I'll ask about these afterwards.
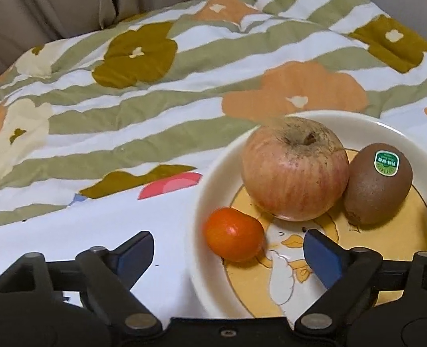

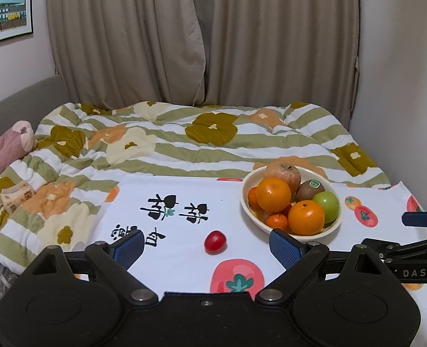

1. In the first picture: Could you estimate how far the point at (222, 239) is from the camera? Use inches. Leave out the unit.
7.0
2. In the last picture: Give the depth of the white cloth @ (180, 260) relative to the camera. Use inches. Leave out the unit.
12.0
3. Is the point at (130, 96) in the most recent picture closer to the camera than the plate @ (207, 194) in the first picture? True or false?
false
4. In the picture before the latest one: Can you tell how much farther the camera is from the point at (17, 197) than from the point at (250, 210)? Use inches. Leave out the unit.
13.5
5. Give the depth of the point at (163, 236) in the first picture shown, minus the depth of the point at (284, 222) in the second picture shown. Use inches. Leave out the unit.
-3.6
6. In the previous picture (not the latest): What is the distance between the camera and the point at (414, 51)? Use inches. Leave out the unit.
21.5
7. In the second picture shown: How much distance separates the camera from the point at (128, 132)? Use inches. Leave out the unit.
40.6
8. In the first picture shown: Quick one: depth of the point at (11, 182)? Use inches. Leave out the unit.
23.4
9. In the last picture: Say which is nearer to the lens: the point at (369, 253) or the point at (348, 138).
point at (369, 253)
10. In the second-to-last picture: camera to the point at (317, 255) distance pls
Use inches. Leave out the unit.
4.8
